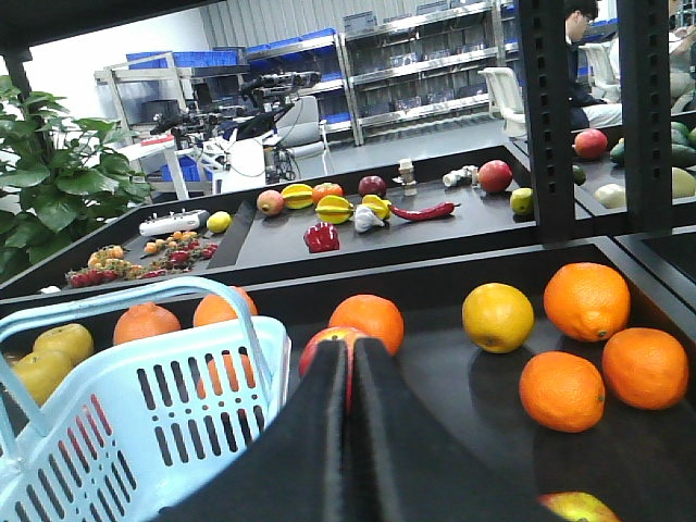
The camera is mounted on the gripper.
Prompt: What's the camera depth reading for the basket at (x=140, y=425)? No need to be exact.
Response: 21 in

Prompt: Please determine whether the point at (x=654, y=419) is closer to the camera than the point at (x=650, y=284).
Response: yes

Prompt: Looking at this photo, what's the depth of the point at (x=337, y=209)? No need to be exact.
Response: 53 in

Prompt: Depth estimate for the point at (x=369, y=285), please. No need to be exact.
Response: 33 in

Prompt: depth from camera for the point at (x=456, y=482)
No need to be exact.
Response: 3 in

